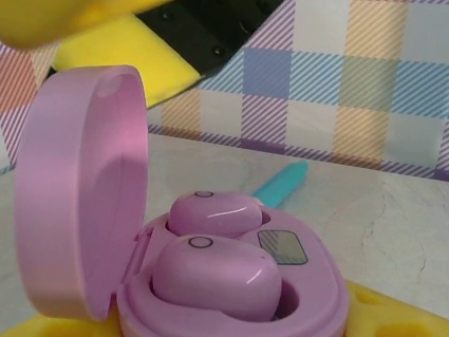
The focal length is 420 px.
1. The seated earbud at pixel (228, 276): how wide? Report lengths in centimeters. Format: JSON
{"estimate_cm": 1.1}
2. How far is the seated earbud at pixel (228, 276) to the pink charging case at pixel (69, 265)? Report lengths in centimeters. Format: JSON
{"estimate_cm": 2.2}
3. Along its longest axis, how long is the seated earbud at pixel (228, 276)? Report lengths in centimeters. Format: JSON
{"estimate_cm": 2.0}
